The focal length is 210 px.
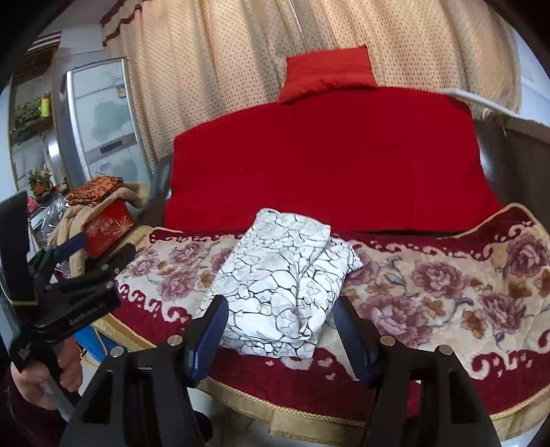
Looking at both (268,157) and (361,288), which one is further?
(268,157)

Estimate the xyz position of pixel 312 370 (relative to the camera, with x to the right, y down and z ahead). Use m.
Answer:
(0.054, 0.201, 0.284)

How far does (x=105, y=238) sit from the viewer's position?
78.0 centimetres

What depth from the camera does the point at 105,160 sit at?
98.5cm

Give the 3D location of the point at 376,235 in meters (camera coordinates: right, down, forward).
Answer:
(0.292, -0.022, 0.578)

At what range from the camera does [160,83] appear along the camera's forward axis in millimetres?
952

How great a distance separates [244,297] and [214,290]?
100 mm

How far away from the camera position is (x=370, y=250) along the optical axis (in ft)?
1.70

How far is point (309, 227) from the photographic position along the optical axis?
1.457 ft

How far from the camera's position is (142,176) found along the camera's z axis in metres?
1.29

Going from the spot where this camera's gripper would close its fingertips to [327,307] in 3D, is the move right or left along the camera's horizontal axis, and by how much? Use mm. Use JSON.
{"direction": "right", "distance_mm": 70}

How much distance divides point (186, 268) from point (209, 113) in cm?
96.2

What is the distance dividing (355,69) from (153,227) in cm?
124.8

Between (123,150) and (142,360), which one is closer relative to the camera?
(142,360)

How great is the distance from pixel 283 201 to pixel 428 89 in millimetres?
878

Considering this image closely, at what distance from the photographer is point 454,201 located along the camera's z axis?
47.9 centimetres

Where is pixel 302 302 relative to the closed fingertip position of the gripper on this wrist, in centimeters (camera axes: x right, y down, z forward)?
(3.5, 5.1, 17.0)

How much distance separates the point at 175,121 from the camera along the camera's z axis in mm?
1117

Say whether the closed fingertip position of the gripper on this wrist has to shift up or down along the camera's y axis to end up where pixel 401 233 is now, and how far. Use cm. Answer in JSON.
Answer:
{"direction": "up", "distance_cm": 6.3}

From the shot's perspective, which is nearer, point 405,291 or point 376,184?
point 405,291

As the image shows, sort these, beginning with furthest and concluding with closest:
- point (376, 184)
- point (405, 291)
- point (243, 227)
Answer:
point (243, 227) > point (376, 184) > point (405, 291)

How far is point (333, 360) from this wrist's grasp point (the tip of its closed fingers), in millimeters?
235

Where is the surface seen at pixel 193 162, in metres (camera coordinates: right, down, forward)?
(-0.424, -0.405, 0.953)

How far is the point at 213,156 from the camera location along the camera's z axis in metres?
0.90

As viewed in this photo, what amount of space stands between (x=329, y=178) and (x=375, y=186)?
0.522 feet

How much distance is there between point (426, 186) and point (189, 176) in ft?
3.34

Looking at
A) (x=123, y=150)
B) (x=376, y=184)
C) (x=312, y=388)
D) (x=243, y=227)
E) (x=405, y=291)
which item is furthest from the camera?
(x=123, y=150)
